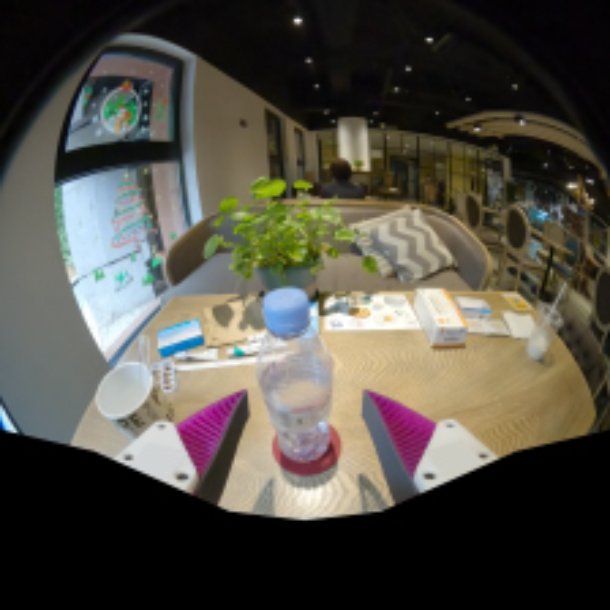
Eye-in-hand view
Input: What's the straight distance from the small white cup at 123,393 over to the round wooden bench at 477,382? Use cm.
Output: Just about 54.5 centimeters.
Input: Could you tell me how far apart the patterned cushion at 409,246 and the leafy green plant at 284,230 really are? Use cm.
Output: Looks like 96.0 centimeters.
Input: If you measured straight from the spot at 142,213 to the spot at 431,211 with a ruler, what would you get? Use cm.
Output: Looks like 185.4 centimeters.
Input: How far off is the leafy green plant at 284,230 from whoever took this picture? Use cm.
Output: Its depth is about 44.0 centimeters.
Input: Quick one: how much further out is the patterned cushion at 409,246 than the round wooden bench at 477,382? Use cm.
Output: Depth difference is 85.5 centimeters.
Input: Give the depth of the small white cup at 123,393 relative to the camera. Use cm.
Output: That's 21.9 centimeters.
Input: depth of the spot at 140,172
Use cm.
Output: Close to 101.8 centimeters.
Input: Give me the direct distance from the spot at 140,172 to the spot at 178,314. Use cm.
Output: Looks like 117.6 centimeters.
